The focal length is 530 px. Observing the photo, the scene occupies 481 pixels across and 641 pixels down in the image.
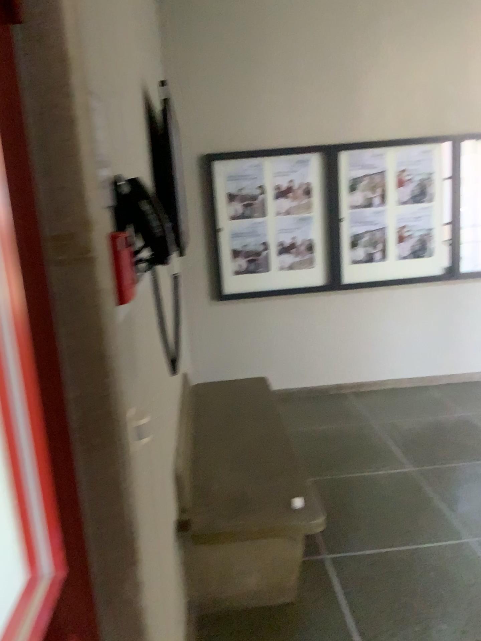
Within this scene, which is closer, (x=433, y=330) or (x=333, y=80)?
(x=333, y=80)

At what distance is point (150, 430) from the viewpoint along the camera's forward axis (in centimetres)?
139

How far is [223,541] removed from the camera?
209 cm

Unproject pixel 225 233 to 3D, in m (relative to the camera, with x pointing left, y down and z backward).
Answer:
(0.11, -0.63, -4.18)

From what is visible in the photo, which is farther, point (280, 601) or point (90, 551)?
point (280, 601)

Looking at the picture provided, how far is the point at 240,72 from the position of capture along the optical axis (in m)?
3.95

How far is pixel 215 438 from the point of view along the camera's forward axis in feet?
8.59

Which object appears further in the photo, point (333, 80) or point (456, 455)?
point (333, 80)

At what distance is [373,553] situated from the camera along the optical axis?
2395mm

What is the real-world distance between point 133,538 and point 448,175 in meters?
4.02

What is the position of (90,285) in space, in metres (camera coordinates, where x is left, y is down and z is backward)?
(0.24, -0.04, -0.85)

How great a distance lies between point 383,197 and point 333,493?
7.82 ft

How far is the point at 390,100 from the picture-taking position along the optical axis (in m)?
4.07

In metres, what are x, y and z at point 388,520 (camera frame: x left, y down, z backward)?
(-0.73, 1.02, -2.62)

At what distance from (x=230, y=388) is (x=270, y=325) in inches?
45.3

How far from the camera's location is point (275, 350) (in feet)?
14.4

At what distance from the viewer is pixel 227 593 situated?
2.15 meters

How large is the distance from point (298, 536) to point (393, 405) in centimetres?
216

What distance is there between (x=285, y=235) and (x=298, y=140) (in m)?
0.73

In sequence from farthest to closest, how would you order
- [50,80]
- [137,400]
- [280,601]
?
1. [280,601]
2. [137,400]
3. [50,80]

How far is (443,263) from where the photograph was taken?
4.34 metres

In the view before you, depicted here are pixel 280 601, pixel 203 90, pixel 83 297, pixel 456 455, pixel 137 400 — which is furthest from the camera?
pixel 203 90

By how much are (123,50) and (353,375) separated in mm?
3581
